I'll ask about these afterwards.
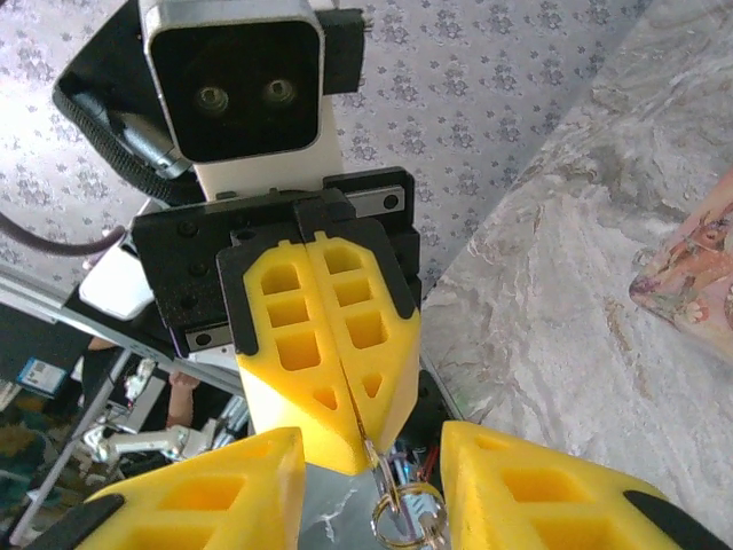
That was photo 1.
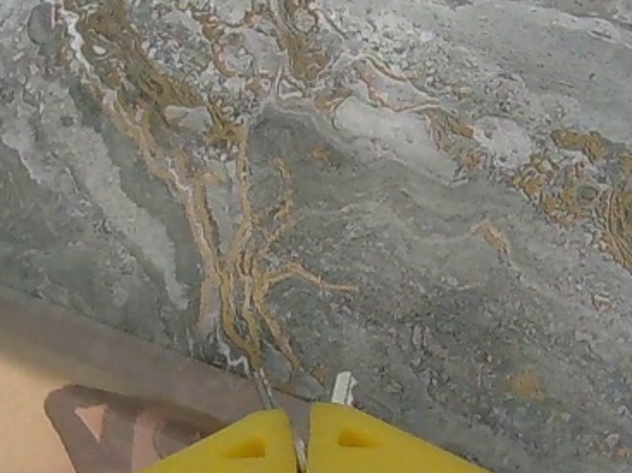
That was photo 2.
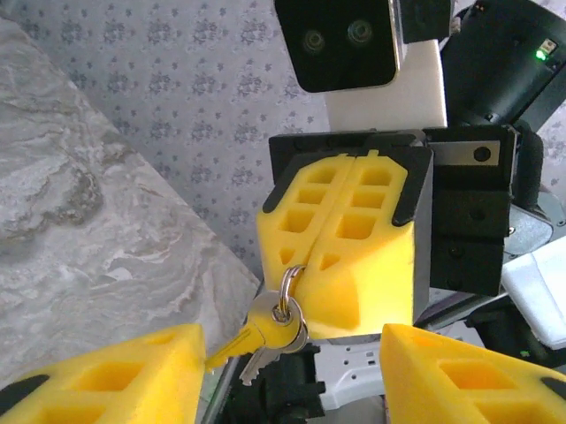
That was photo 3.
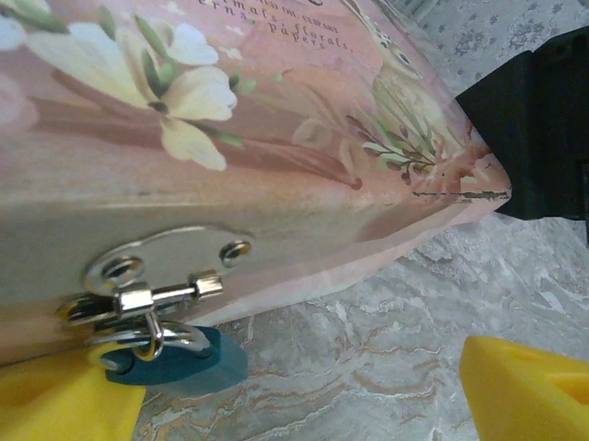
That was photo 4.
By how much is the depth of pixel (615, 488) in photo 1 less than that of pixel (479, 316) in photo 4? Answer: 16.9 cm.
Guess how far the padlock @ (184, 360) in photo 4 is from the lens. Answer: About 7.3 cm.
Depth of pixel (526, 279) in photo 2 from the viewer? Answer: About 18.2 cm.
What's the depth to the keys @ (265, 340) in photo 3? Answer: About 9.2 cm.
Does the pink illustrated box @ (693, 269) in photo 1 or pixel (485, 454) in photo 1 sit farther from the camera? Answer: The pink illustrated box @ (693, 269) in photo 1.
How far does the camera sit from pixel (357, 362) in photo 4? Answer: About 15.6 cm.
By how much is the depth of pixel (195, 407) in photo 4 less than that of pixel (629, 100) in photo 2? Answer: 7.3 cm.
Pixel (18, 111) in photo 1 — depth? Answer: About 63.9 cm.
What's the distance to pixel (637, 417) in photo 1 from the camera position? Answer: About 38.8 cm.
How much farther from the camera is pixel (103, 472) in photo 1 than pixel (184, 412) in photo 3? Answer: 297.2 cm.
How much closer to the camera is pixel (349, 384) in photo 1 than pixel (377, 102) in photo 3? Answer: 3.7 cm.
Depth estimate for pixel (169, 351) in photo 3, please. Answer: About 7.3 cm.
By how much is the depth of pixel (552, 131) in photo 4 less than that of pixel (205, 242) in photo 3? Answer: 52.0 cm.
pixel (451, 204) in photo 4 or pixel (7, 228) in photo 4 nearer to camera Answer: Pixel (7, 228) in photo 4.
